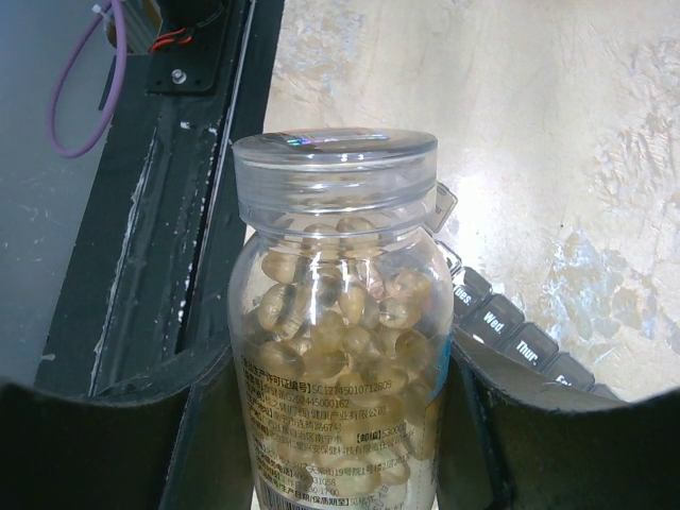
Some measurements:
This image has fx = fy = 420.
how far the surface at column 21, row 346 from the surface at column 345, row 223
Report lengths in cm. Roughly is fine. Answer in JSON.
=> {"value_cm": 38}
how far the surface at column 132, row 238 from the surface at column 193, row 470
Report lengths in cm. Roughly is fine. Answer in JSON.
=> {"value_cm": 33}
how far the surface at column 389, row 104 from the surface at column 514, row 396
Report lengths in cm. Roughly is fine. Answer in JSON.
=> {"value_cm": 35}
The surface at column 132, row 238: more than 60 cm from the lens or not? Answer in JSON.
=> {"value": false}
